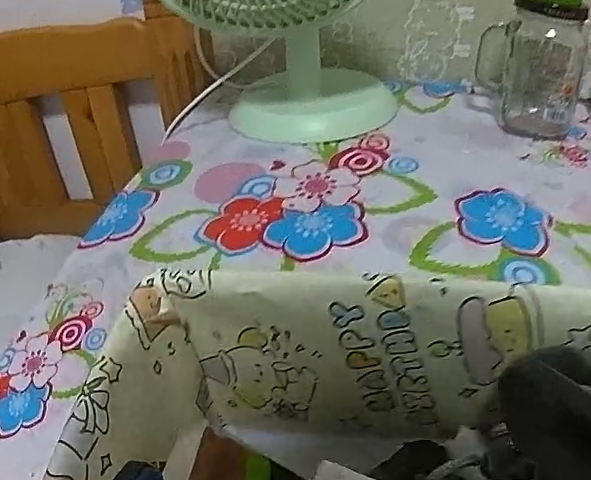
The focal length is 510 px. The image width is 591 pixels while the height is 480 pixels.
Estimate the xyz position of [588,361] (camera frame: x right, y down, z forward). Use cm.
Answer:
(10.7, 4.3, 16.4)

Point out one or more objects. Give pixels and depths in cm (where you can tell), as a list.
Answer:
- wooden headboard (10, 121): 71.0 cm
- handled glass jar (541, 73)

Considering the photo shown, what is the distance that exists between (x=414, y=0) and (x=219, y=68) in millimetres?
258

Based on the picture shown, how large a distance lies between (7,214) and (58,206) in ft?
0.41

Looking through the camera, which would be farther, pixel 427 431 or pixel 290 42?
pixel 290 42

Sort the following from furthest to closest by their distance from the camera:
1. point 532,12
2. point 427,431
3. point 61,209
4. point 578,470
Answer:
point 61,209, point 532,12, point 427,431, point 578,470

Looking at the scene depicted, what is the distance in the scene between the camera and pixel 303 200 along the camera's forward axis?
396mm

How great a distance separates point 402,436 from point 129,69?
1.929 ft

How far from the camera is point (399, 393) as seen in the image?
189mm

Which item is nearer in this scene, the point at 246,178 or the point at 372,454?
the point at 372,454

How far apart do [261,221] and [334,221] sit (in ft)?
0.18

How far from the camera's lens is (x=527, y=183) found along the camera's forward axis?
395mm

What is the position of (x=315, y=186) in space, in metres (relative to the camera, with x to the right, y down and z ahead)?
(0.016, -0.043, 0.412)

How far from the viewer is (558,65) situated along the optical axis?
0.41 meters

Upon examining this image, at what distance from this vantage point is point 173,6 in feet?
1.29

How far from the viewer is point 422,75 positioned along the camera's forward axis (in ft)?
1.95

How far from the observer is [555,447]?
65 mm

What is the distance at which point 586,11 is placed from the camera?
388 mm
